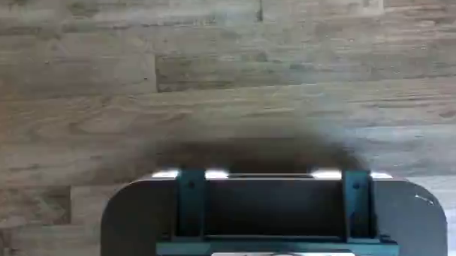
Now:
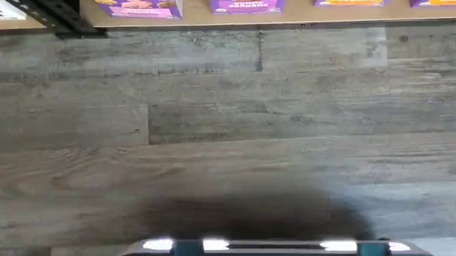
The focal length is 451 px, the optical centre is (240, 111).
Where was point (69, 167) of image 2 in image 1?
[84, 114]
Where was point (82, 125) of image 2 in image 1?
[94, 75]
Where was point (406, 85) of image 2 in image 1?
[401, 33]
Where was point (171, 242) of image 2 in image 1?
[177, 171]
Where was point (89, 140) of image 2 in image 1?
[101, 88]
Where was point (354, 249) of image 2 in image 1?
[340, 176]
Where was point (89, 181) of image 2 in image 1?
[103, 126]
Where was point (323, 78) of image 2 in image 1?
[321, 27]
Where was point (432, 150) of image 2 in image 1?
[424, 95]
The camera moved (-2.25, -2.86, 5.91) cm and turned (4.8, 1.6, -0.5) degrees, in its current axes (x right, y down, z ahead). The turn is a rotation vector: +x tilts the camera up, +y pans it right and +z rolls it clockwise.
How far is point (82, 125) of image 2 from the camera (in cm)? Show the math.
Match in image 1: (94, 75)
Lens distortion: small
Corrected for the turn = (94, 75) rotated by (-4.8, -1.6, 0.5) degrees = (81, 111)
Parallax in y = 111 - 125 = -14 px
Pixels from centre = 111 - 111 = 0 px
Depth = (focal length · move down - pixels from centre · move ahead) / parallax = (451 · (-2.86) - 0 · 5.91) / (-14) = (-1289.86 - 0) / (-14) = -1289.86 / (-14) = 92.1 cm
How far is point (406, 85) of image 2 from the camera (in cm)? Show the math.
Match in image 1: (401, 33)
Lens distortion: small
Corrected for the turn = (401, 33) rotated by (-4.8, -1.6, 0.5) degrees = (386, 73)
Parallax in x = 386 - 406 = -20 px
Pixels from centre = 386 - 240 = 146 px
Depth = (focal length · move right - pixels from centre · move ahead) / parallax = (451 · (-2.25) - 146 · 5.91) / (-20) = (-1014.75 - 862.86) / (-20) = -1877.61 / (-20) = 93.9 cm
